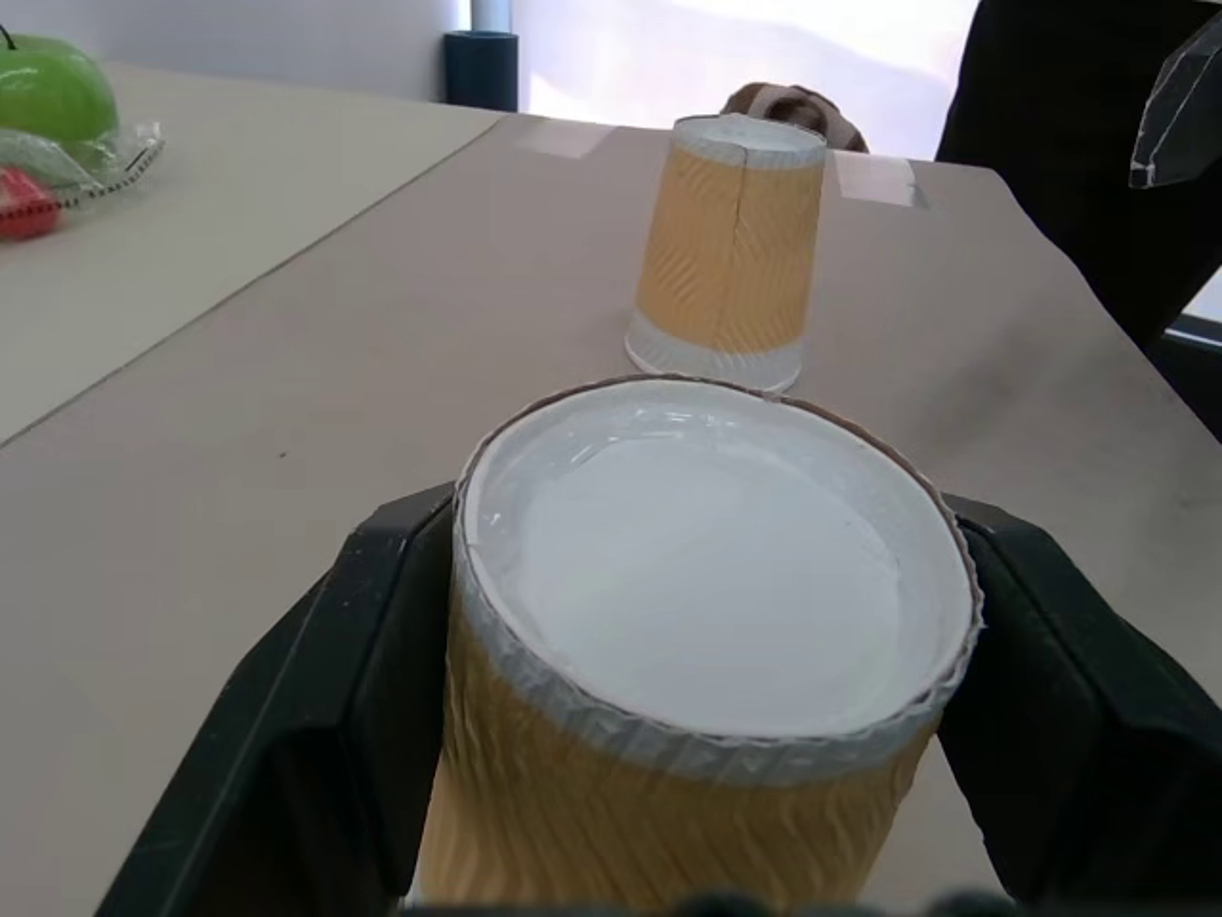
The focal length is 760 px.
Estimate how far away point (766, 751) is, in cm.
6.1
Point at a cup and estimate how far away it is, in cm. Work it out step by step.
Location: (715, 612)
Endpoints: (451, 629), (958, 680)
Span in pixels = sqrt((958 - 451)**2 + (680 - 629)**2) = 510 px
Actual span ~ 4.8 cm
Depth = focal length * actual span / span in pixels = 760 * 4.8 / 510 = 7.2 cm
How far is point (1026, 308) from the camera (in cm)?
36.5
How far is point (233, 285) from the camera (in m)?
0.32
